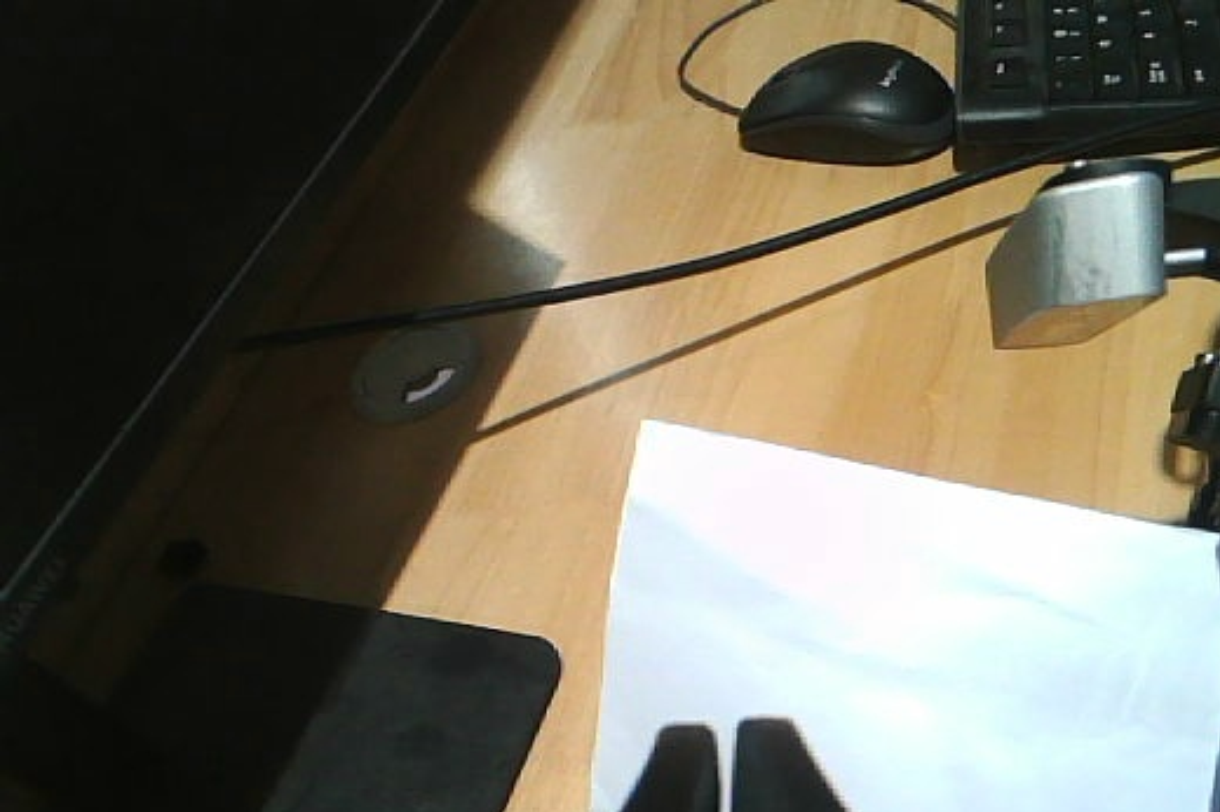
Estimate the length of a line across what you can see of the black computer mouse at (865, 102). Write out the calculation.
True size ~ 9.8 cm
Endpoints: (749, 102), (951, 102)
Size in the image = 951 - 749 = 202 px
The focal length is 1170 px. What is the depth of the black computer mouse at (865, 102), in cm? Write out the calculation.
Distance from the camera = focal length * true size / size in the image = 1170 * 9.8 / 202 = 56.8 cm
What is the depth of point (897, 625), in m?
0.278
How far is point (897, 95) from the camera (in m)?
0.531
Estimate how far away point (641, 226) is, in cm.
56.1
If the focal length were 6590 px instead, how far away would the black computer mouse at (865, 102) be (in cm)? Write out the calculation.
Distance from the camera = focal length * true size / size in the image = 6590 * 9.8 / 202 = 319.7 cm
